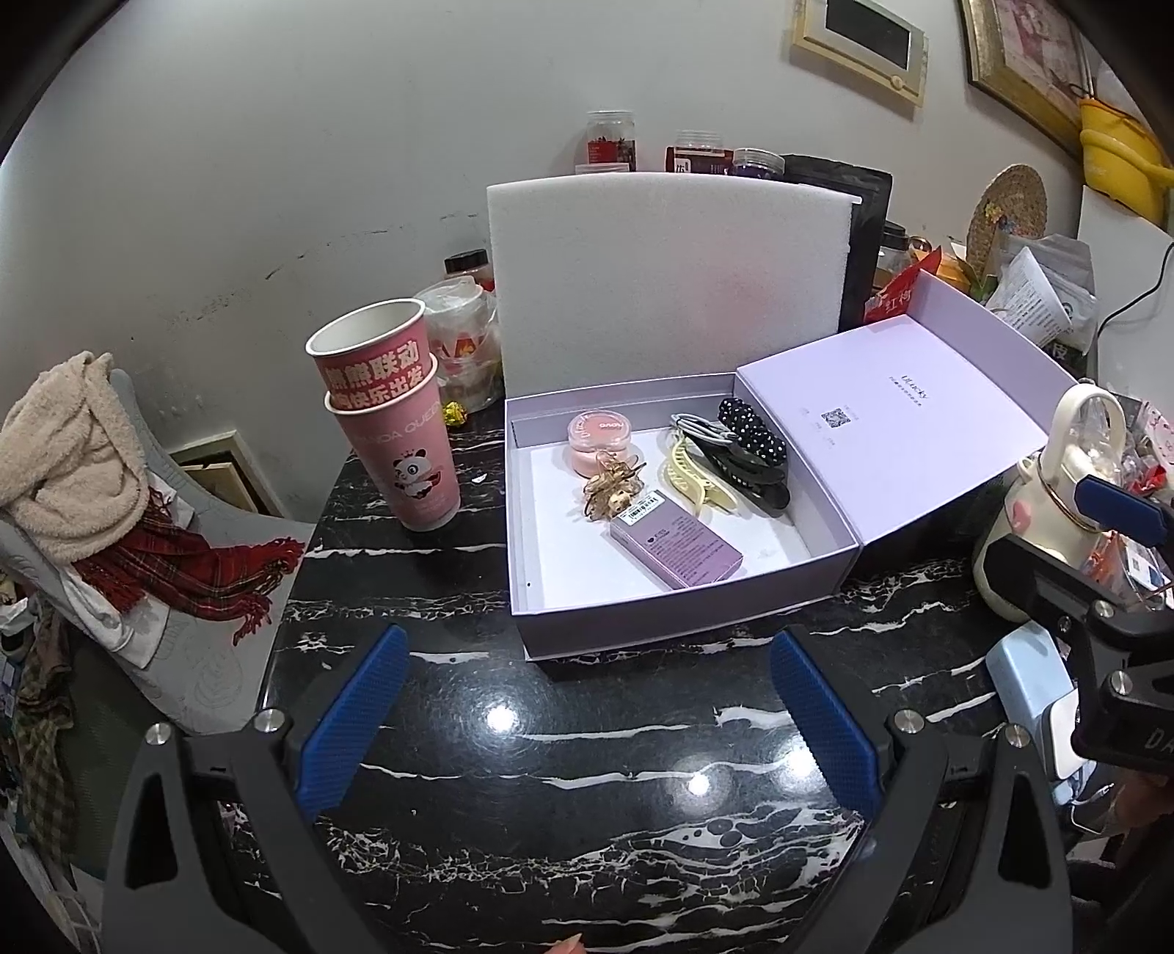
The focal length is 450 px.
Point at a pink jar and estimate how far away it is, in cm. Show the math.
Location: (593, 432)
Edge pixels: (569, 444), (630, 442)
Size in pixels = sqrt((630 - 569)^2 + (444 - 442)^2) = 61 px
Real size ≈ 5.1 cm
Distance = focal length * real size / size in pixels = 450 * 5.1 / 61 = 37.6 cm
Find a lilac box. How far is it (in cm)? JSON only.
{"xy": [894, 415], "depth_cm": 29.4}
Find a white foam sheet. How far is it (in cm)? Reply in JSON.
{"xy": [633, 276], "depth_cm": 37.5}
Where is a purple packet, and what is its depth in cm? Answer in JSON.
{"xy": [658, 531], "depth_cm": 32.2}
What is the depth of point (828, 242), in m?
0.329
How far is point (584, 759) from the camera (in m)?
0.228
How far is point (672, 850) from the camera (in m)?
0.184
